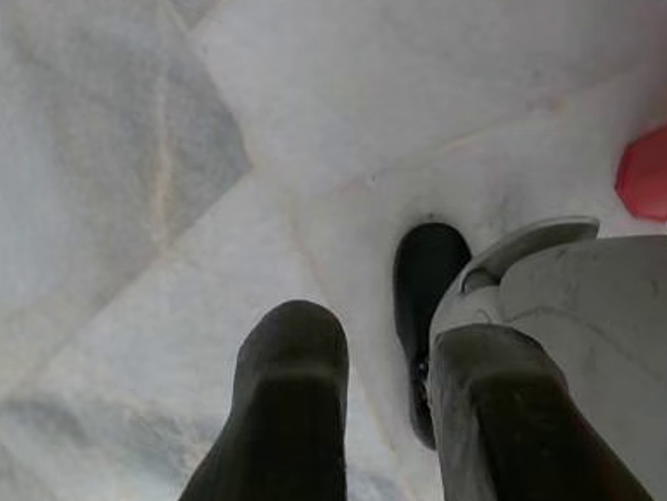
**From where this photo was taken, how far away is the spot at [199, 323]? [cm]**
63.2

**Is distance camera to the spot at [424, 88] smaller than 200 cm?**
Yes

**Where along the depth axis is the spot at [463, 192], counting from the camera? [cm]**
61.1

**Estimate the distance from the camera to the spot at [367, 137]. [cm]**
61.8

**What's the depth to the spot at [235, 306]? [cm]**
62.8

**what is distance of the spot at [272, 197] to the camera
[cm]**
62.5

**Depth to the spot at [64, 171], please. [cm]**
64.5

